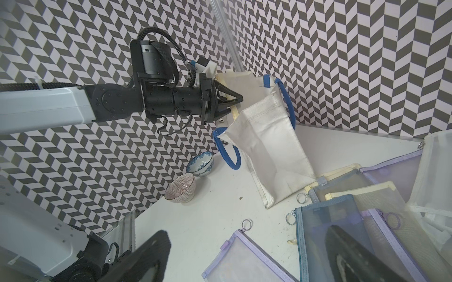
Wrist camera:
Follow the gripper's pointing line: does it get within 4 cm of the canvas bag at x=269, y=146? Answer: no
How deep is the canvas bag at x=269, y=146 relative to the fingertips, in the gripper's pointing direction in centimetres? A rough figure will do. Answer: 25
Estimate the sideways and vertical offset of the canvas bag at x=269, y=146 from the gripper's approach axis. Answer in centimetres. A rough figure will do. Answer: 7 right, 7 down
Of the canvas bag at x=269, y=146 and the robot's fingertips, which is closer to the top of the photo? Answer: the canvas bag at x=269, y=146
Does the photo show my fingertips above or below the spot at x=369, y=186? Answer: below
